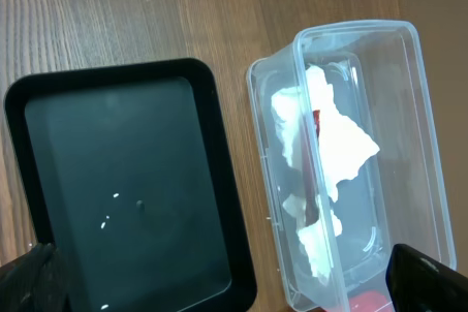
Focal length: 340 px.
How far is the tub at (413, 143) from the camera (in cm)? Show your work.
Real size ≈ 21.4 cm
Edges: (267, 192), (440, 162)
Apparent size = sqrt((440 - 267)^2 + (192 - 162)^2) = 176 px
Distance from the camera = focal length * real size / apparent size = 340 * 21.4 / 176 = 41.3 cm
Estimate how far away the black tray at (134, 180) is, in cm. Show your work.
Real size ≈ 19.9 cm
Edges: (32, 220), (233, 178)
Apparent size = sqrt((233 - 32)^2 + (220 - 178)^2) = 205 px
Distance from the camera = focal length * real size / apparent size = 340 * 19.9 / 205 = 33.0 cm
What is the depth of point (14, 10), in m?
0.307
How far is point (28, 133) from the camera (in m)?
0.305
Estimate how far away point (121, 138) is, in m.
0.341
